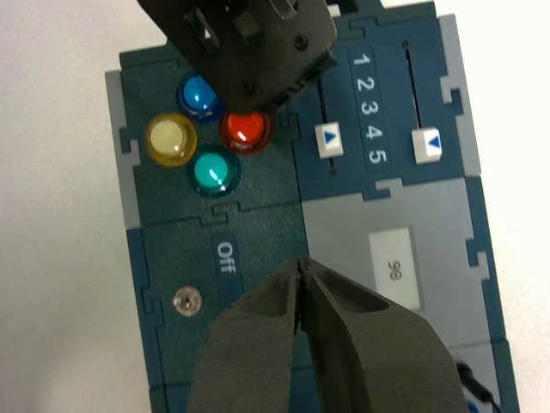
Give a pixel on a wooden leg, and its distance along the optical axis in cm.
no wooden leg in view

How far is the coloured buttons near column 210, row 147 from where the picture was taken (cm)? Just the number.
22.1

